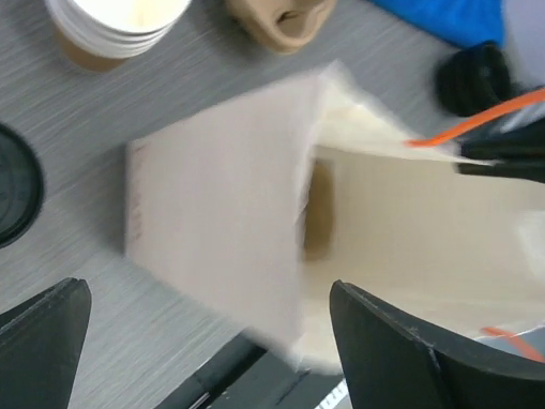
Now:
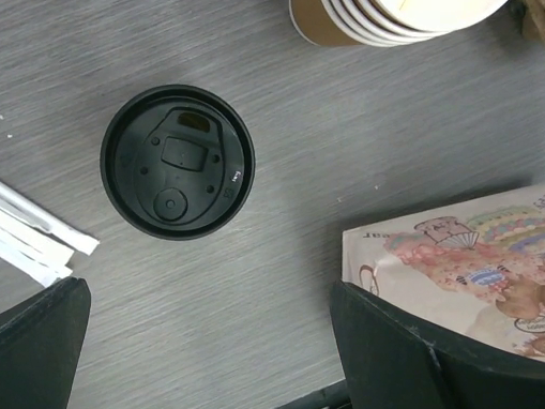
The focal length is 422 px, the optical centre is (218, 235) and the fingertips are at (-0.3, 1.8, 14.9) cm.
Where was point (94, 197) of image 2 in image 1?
out of view
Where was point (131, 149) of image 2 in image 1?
out of view
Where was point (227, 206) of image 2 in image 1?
[23, 207]
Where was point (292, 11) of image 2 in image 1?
[61, 48]
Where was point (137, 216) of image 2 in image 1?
out of view
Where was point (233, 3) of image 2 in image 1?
[4, 49]
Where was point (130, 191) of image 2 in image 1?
out of view
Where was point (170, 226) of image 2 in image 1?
out of view
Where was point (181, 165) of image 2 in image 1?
out of view
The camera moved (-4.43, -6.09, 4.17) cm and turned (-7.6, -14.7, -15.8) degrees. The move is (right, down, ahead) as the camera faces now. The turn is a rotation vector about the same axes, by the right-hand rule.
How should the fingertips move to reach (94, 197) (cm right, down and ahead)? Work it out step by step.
In image 1: out of view, so can't triangulate
Depth by eye ~ 32.8 cm
Right of the camera = (x - centre x) * depth / focal length = (94 - 218) * 32.8 / 422 = -9.6 cm
Down from the camera = (y - centre y) * depth / focal length = (197 - 235) * 32.8 / 422 = -3.0 cm
From the fingertips = (right, down, depth) - fingertips = (-9.6, -3.0, 32.8) - (-0.3, 1.8, 14.9) = (-9.3, -4.8, 17.9) cm
Is that point where the fingertips would close? no
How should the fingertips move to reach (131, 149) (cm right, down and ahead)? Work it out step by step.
In image 1: out of view, so can't triangulate
Depth by eye ~ 22.3 cm
Right of the camera = (x - centre x) * depth / focal length = (131 - 218) * 22.3 / 422 = -4.6 cm
Down from the camera = (y - centre y) * depth / focal length = (149 - 235) * 22.3 / 422 = -4.5 cm
From the fingertips = (right, down, depth) - fingertips = (-4.6, -4.5, 22.3) - (-0.3, 1.8, 14.9) = (-4.3, -6.3, 7.4) cm
Is that point where the fingertips would close? no
